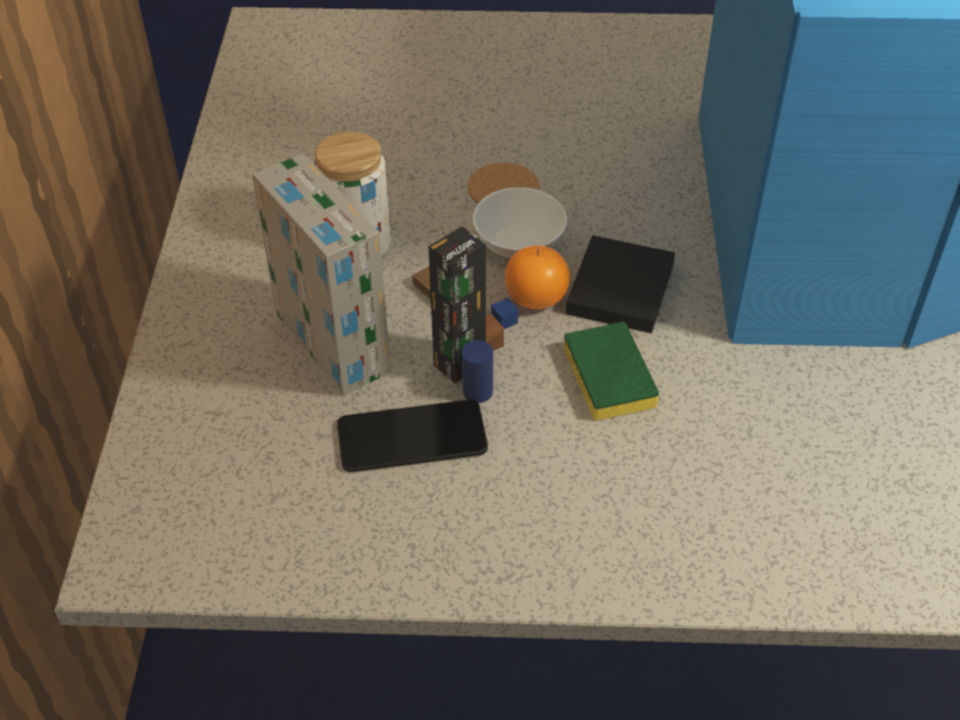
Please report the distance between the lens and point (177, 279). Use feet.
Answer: 5.1 feet
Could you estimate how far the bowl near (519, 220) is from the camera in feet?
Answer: 5.3 feet
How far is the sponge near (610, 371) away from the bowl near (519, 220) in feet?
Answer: 0.9 feet
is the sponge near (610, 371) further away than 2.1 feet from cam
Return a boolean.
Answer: true
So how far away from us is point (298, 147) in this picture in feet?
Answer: 5.6 feet
